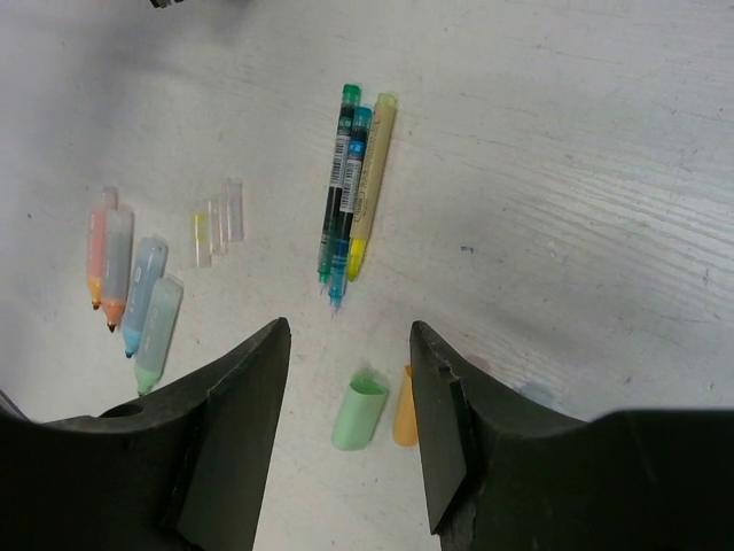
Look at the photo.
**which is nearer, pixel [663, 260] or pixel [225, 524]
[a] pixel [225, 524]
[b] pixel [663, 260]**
a

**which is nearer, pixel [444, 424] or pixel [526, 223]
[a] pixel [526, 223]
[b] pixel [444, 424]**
b

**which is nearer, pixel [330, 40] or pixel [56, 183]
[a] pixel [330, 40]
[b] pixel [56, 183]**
a

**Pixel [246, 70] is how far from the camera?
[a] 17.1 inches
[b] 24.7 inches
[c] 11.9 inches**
c

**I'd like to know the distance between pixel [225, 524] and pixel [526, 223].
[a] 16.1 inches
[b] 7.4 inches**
b

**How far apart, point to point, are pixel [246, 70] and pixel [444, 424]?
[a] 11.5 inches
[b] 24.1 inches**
a

